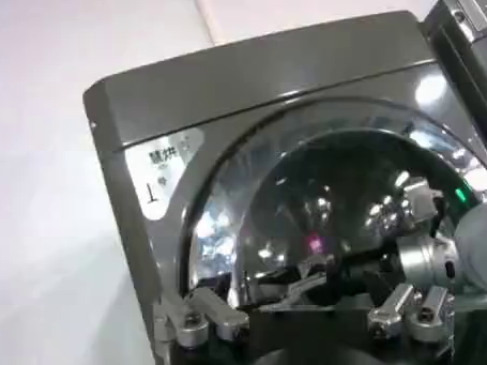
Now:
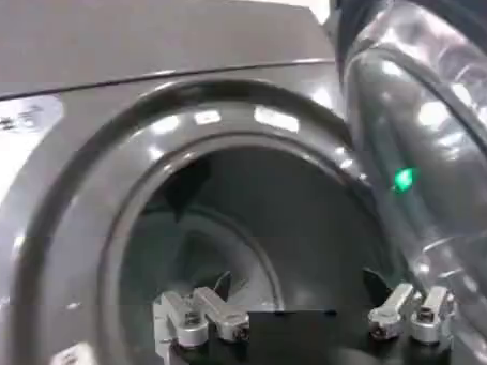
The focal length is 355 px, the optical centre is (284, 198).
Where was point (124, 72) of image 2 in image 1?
[244, 102]
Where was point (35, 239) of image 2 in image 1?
[189, 227]
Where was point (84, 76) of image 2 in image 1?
[217, 109]
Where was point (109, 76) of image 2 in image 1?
[234, 107]
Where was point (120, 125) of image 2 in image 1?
[241, 144]
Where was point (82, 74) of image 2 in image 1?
[216, 108]
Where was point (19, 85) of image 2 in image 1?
[178, 121]
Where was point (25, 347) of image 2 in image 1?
[185, 295]
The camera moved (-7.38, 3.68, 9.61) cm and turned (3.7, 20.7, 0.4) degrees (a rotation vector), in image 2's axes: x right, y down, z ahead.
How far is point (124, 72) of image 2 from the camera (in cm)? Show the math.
In image 1: (244, 102)
Lens distortion: small
With the camera's turn undone = (244, 102) rotated by (-3.7, -20.7, -0.4) degrees = (103, 118)
Disparity in y = 118 − 72 = 46 px
Pixels from centre = 118 − 198 = -80 px
Depth = (focal length × move down − pixels from centre × move ahead) / disparity = (355 × 3.68 − (-80) × 9.61) / 46 = (1306.4 − (-768.8)) / 46 = 2075.2 / 46 = 45.1 cm
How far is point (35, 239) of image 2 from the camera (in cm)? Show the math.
In image 1: (189, 227)
Lens distortion: small
With the camera's turn undone = (189, 227) rotated by (-3.7, -20.7, -0.4) degrees = (28, 260)
Disparity in y = 260 − 239 = 21 px
Pixels from centre = 260 − 198 = 62 px
Depth = (focal length × move down − pixels from centre × move ahead) / disparity = (355 × 3.68 − 62 × 9.61) / 21 = (1306.4 − 595.82) / 21 = 710.58 / 21 = 33.8 cm
